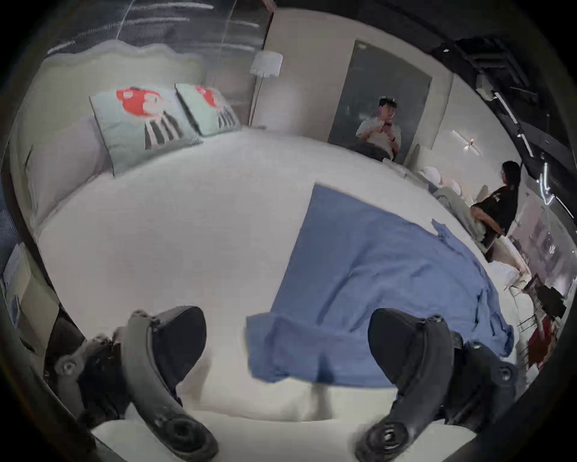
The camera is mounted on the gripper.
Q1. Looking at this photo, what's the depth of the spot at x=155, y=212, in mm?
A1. 246 mm

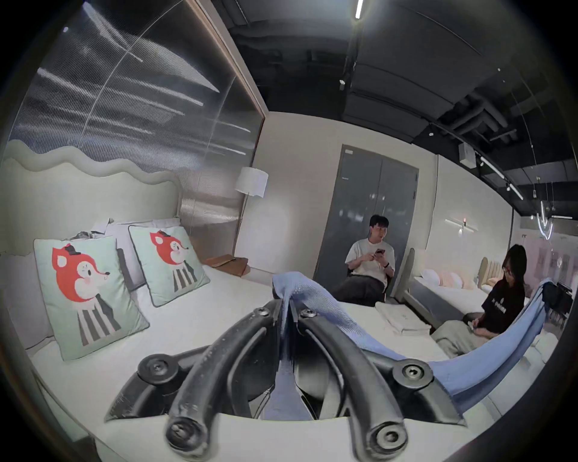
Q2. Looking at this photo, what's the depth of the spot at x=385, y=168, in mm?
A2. 2394 mm

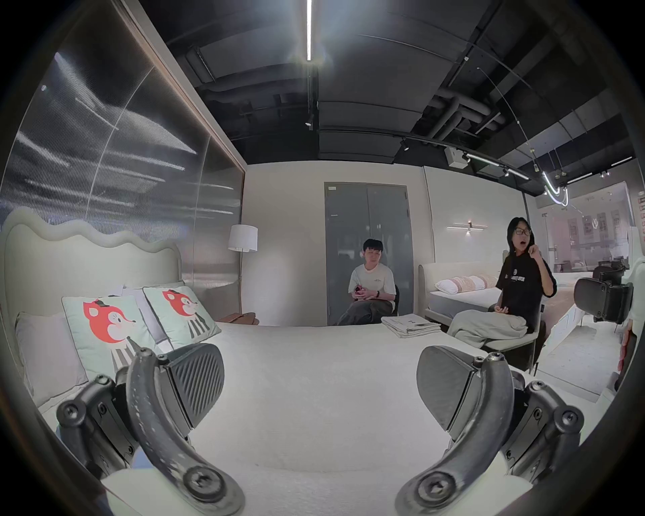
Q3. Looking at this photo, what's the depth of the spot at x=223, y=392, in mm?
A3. 486 mm

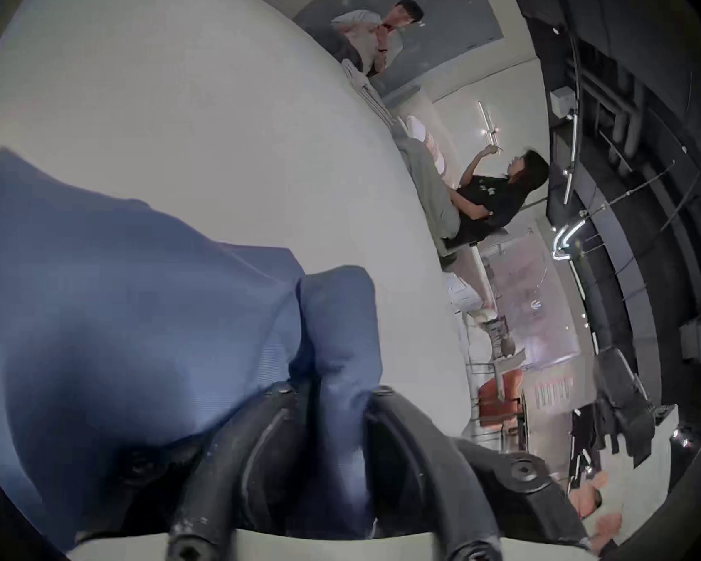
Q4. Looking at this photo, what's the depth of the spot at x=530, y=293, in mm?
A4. 5436 mm

